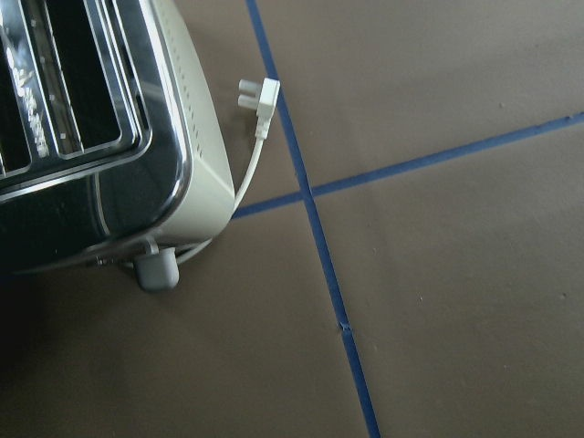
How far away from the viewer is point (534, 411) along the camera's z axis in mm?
382

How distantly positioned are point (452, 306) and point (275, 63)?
28.5 centimetres

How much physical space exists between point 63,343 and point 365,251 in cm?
29.6

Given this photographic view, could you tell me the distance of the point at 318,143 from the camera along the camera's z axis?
1.335ft

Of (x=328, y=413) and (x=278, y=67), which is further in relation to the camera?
(x=278, y=67)

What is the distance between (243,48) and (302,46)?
58 millimetres

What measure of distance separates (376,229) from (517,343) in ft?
0.54

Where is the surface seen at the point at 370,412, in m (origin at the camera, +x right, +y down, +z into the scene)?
(0.071, 0.174, 0.386)

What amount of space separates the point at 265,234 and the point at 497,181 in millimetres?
225

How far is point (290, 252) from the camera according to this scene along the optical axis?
15.72 inches

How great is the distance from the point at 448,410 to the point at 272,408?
0.16 m

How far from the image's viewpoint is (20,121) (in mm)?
232

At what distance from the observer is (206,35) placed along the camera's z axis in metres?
0.42

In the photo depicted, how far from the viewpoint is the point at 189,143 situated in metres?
0.24

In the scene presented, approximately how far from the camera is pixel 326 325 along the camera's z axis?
39.3 cm

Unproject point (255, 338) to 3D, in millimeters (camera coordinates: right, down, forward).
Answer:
(-35, 108, 394)

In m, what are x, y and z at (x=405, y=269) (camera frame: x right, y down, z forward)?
(0.105, 0.045, 0.396)

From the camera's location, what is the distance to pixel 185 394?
0.39 m

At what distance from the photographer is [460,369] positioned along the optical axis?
38.7 cm
